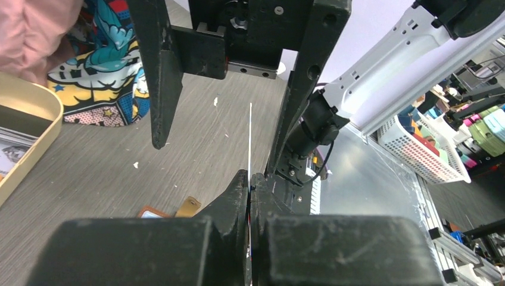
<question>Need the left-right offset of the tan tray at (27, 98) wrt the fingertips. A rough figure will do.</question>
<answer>left by 0.28 m</answer>
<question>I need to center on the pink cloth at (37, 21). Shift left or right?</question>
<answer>left</answer>
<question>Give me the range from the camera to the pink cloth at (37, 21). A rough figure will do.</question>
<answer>0.28 m</answer>
